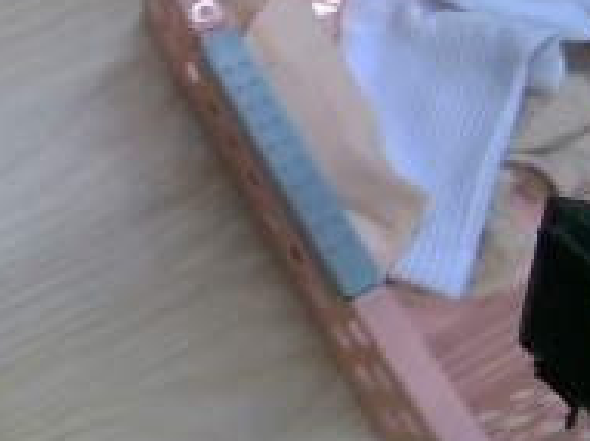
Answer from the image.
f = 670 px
Question: grey rectangular handle strip visible?
Answer: yes

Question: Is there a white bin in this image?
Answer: no

Question: How far away does the point at (16, 313) sit from the point where this was shot in centimetres?
Answer: about 22.3 centimeters

